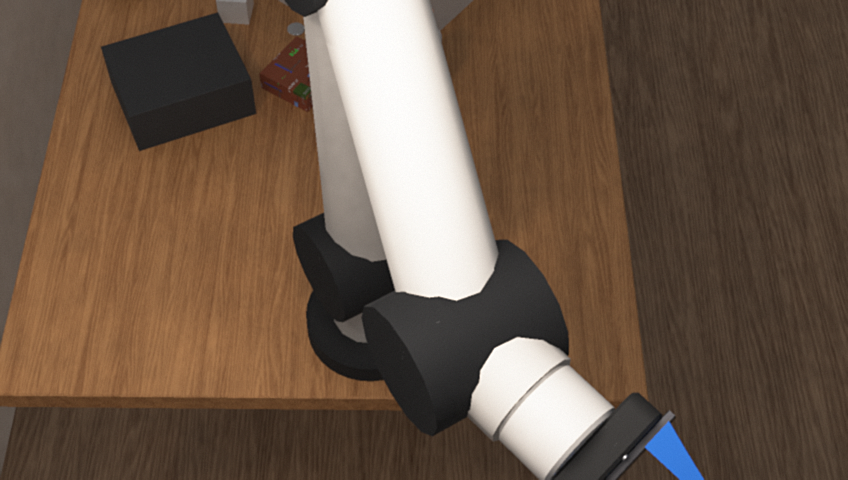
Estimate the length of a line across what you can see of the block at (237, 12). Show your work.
True span ≈ 4.4 cm
Opposite edges: (218, 12), (251, 12)
Span in pixels = 251 - 218 = 33 px
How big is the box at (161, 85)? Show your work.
True span ≈ 15.5 cm
Opposite edges: (118, 99), (241, 60)
Span in pixels = √((241 - 118)² + (99 - 60)²) = 129 px
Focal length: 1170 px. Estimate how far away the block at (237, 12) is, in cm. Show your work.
Depth = focal length · true span / span in pixels = 1170 · 4.4 / 33 = 156.0 cm
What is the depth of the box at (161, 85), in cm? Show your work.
Depth = focal length · true span / span in pixels = 1170 · 15.5 / 129 = 140.6 cm
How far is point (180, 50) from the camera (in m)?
1.44
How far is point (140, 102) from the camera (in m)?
1.40
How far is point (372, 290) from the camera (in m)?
1.13
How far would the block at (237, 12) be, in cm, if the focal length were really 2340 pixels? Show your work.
Depth = focal length · true span / span in pixels = 2340 · 4.4 / 33 = 312.0 cm
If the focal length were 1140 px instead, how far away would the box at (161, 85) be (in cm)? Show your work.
Depth = focal length · true span / span in pixels = 1140 · 15.5 / 129 = 137.0 cm
